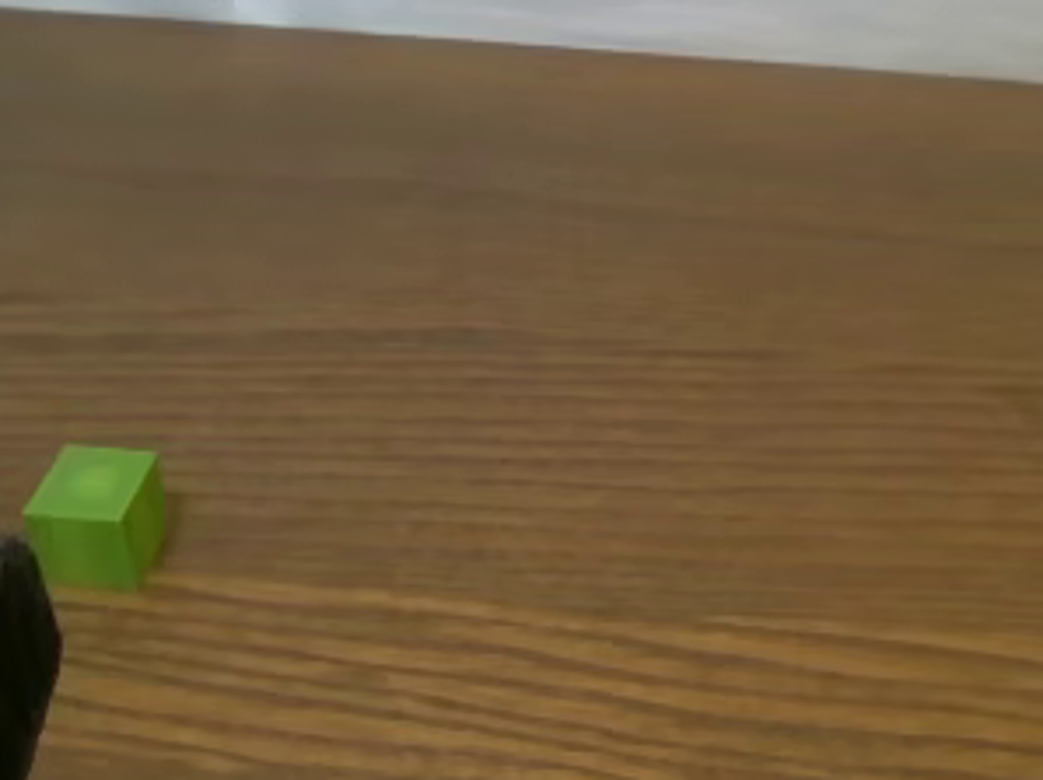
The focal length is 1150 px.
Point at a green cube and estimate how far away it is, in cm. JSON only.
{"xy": [96, 512], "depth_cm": 30.1}
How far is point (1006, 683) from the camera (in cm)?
30.0
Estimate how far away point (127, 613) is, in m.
0.303
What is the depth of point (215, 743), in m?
0.272
